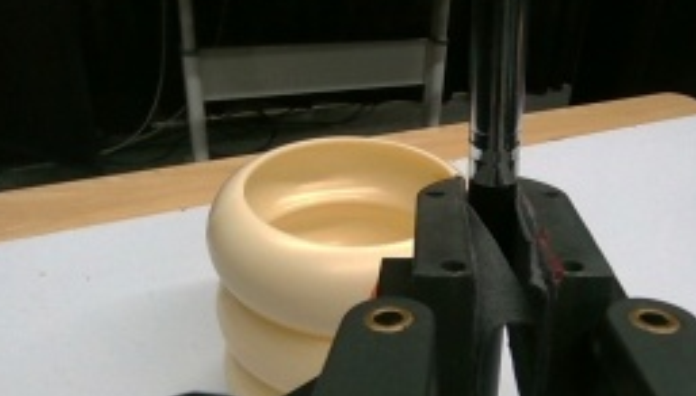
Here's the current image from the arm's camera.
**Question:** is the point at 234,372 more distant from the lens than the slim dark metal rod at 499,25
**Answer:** yep

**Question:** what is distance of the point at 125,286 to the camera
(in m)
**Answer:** 0.321 m

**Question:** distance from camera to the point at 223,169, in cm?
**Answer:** 47.2 cm

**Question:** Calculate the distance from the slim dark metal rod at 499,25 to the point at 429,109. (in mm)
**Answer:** 1869 mm

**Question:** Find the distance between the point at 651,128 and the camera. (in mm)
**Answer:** 525 mm

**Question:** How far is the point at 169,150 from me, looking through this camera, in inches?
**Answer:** 76.7 in

